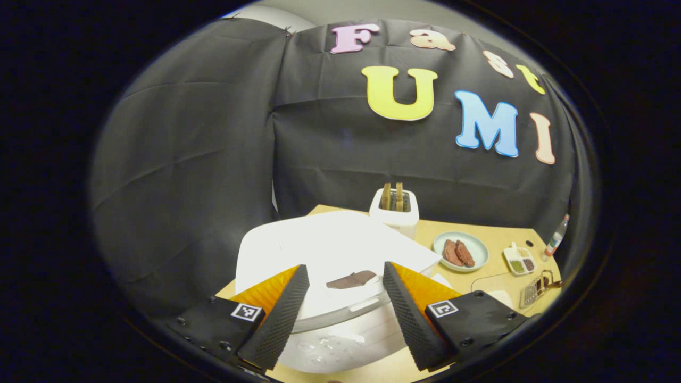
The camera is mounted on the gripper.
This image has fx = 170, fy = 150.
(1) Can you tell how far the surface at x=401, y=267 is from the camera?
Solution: about 0.135 metres
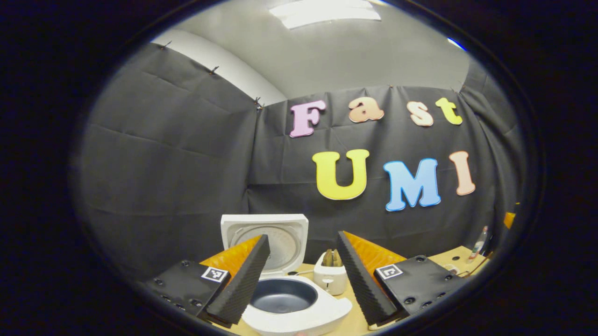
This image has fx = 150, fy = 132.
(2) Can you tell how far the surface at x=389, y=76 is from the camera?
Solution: about 1.688 metres
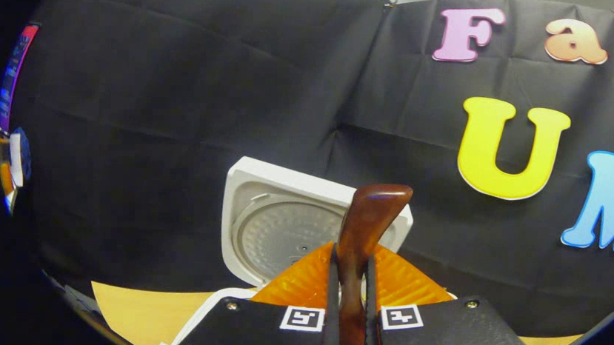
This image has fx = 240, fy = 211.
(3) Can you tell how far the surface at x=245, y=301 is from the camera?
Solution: about 0.079 metres
